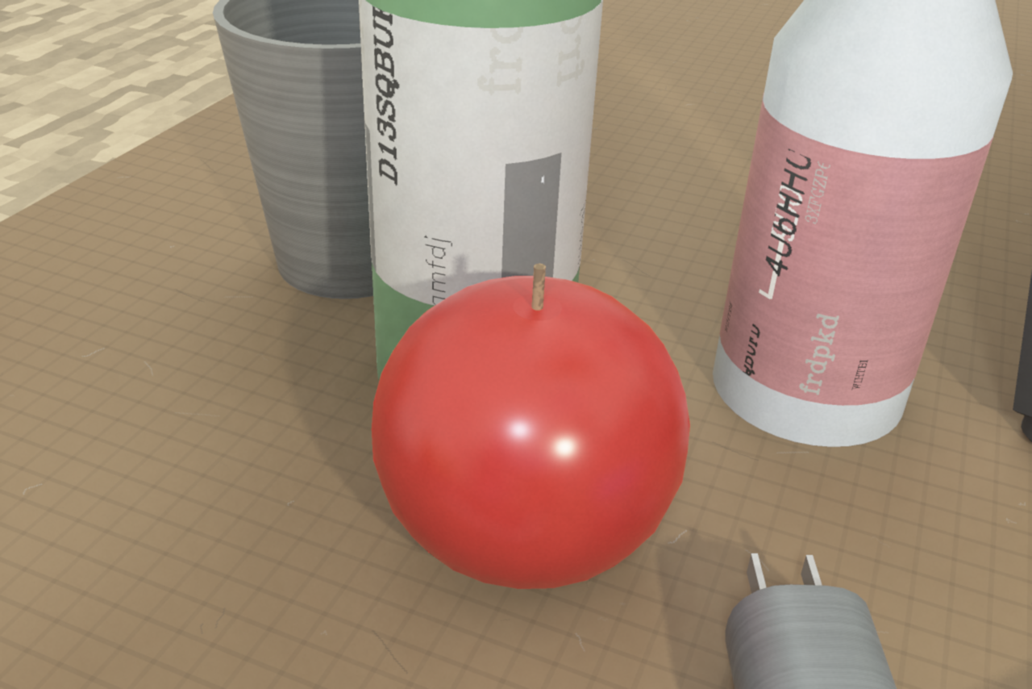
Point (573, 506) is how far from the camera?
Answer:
20.9 cm
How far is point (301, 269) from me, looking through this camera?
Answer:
34.4 cm
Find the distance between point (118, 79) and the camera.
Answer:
282.3 cm
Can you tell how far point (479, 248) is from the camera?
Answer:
26.1 cm
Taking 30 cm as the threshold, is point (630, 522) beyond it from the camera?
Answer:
no
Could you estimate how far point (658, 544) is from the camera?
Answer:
26.0 cm
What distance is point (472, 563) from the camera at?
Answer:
22.0 cm
